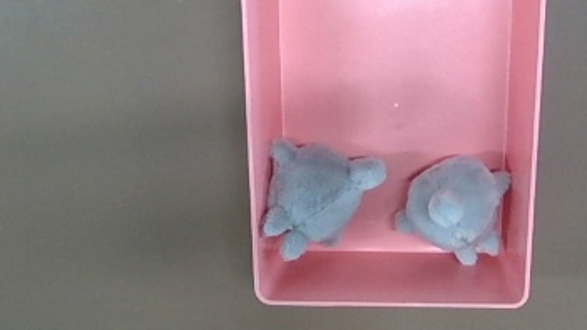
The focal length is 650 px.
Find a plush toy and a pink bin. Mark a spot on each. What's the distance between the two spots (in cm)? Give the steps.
Plush toy: pixel (313, 193), depth ≈ 57.7 cm
Pink bin: pixel (395, 37), depth ≈ 61.8 cm
Gap in the image plane ≈ 16.3 cm
Depth gap = 61.8 − 57.7 = 4.1 cm
Total distance = √(gap in the image plane² + depth gap²) = √(16.3² + 4.1²) = 16.8 cm
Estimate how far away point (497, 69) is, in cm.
62.3
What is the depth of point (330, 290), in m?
0.60
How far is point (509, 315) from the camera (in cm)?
68.2
